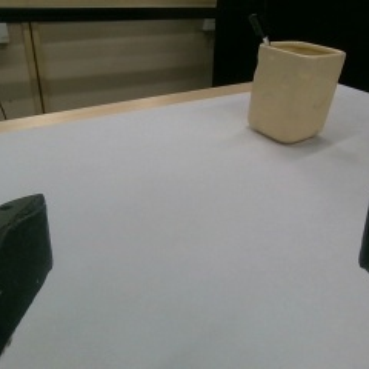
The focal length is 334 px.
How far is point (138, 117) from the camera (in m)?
0.470
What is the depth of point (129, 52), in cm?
159.4
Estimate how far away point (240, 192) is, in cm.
32.4
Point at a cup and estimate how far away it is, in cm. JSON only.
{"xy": [294, 91], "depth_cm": 37.8}
